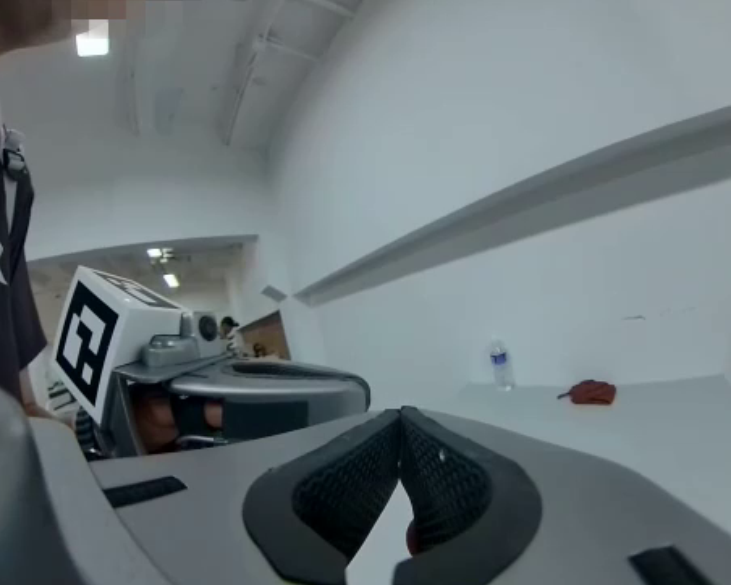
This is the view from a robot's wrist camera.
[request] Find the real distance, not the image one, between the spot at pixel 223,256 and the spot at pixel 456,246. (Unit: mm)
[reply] about 4538 millimeters
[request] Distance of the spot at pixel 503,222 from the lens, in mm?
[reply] about 720 millimeters
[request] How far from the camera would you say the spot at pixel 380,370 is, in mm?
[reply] about 1367 millimeters
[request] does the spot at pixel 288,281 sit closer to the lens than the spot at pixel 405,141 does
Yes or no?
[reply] no
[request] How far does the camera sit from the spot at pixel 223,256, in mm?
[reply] about 4262 millimeters
